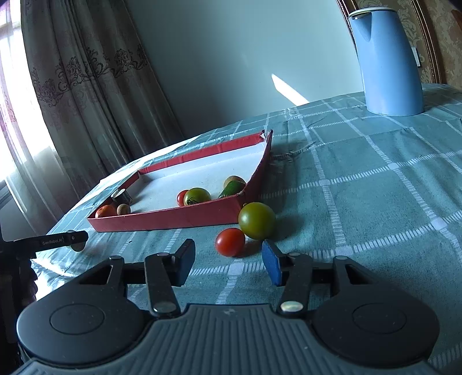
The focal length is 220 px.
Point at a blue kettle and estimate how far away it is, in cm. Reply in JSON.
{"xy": [388, 61], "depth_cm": 26.7}
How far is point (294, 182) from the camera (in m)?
0.254
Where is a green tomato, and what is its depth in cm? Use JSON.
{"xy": [257, 221], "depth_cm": 18.3}
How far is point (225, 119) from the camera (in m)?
1.282
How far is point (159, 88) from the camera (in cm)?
132.5
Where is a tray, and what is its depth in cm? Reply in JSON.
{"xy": [173, 218], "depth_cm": 25.0}
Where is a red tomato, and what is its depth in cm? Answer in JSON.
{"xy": [230, 241], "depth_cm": 18.2}
